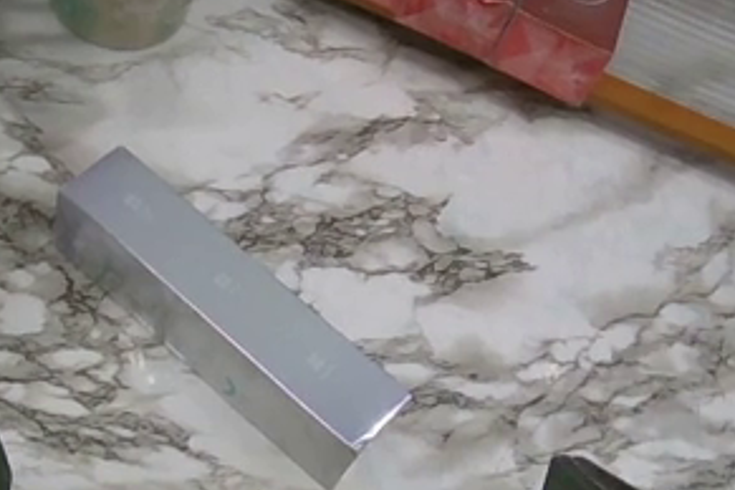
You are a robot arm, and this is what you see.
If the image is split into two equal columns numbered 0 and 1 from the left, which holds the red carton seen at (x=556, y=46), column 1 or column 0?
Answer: column 1
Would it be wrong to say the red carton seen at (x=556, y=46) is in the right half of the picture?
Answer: no
